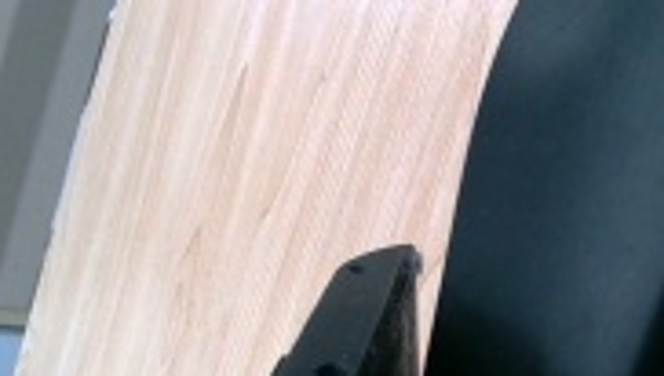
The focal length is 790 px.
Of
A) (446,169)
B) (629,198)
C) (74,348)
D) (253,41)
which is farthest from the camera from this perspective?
(74,348)

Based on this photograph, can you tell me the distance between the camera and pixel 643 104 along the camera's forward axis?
6.1cm

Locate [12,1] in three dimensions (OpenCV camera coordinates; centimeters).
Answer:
(-50.5, -29.7, 144.7)

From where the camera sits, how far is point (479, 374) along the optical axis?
0.234ft

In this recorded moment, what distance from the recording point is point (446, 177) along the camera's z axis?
23.6cm

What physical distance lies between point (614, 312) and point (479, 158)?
23mm

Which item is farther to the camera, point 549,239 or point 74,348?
point 74,348

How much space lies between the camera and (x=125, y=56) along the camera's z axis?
1.580 feet

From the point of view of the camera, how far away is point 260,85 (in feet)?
1.12

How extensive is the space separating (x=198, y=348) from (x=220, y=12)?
15.5 cm

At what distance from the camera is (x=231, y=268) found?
0.33 m

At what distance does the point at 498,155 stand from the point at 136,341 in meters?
0.34

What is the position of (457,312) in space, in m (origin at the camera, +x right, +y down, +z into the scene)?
(0.012, 0.012, 0.076)

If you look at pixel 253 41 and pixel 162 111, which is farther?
pixel 162 111

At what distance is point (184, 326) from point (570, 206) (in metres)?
0.30

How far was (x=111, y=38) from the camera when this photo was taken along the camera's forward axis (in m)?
0.51

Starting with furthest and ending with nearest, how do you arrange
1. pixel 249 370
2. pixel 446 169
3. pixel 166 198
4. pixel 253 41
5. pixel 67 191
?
pixel 67 191
pixel 166 198
pixel 253 41
pixel 249 370
pixel 446 169

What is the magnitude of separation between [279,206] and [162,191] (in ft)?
0.35

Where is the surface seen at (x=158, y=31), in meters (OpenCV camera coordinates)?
(-0.087, -0.081, 0.449)

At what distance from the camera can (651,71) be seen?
6.1cm

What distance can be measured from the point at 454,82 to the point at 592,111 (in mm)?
180

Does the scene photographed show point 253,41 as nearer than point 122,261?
Yes

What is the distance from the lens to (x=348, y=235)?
270 mm
